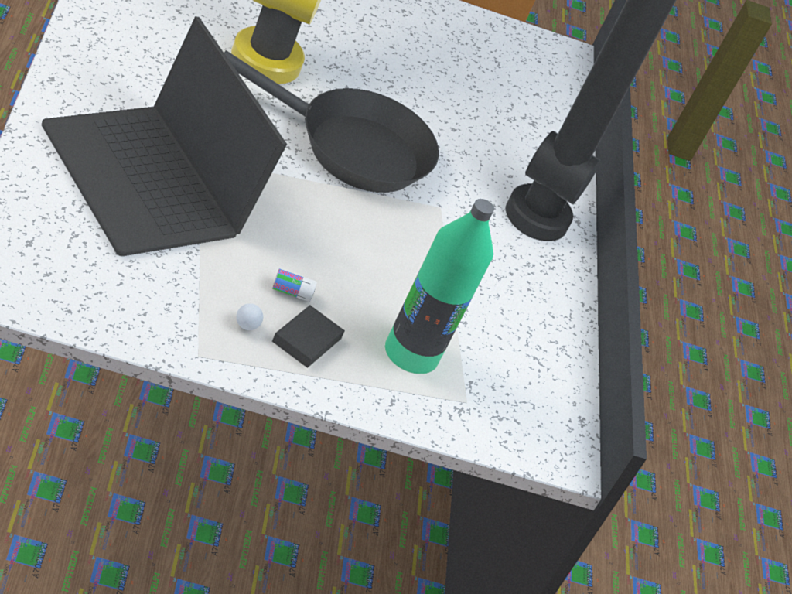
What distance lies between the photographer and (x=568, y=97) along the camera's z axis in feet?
10.39

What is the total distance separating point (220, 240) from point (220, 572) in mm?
766

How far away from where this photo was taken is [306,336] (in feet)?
8.04

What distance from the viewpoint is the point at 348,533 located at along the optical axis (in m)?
3.21

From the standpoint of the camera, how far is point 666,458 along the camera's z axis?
365.4 cm

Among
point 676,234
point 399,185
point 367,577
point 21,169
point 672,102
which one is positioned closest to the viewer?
point 21,169

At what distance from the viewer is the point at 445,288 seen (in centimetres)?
238.2

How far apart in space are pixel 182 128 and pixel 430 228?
0.44 m

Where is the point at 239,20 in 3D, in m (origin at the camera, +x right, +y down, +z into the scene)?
(-0.283, -0.499, 2.992)

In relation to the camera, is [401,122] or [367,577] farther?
[367,577]

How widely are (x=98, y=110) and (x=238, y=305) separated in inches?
17.72

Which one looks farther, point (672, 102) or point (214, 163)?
point (672, 102)

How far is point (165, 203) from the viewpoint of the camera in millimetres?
2564

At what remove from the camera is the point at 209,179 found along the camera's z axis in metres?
2.62

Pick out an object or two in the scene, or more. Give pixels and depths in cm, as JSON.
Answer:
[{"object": "box", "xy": [308, 336], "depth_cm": 245.3}, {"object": "ball", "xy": [249, 316], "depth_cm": 242.2}]

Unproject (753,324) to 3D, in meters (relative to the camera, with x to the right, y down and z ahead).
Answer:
(0.884, 0.068, 4.095)

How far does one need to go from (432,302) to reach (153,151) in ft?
1.81

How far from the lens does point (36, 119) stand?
2.62 meters
